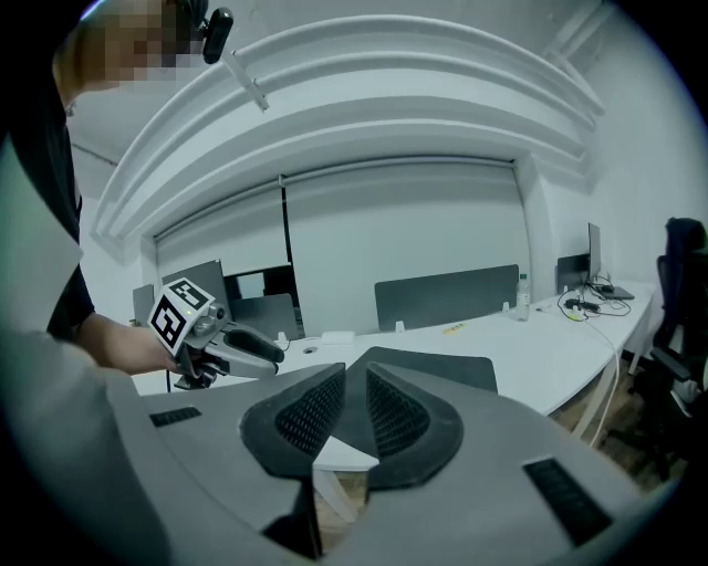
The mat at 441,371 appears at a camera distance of 42.9 centimeters.
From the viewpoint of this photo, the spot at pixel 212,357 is 17.4 centimeters away.
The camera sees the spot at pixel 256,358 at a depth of 19.5 centimeters.
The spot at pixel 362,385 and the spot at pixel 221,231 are 145.5 centimeters apart.
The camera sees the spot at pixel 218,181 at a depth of 84.4 centimeters.
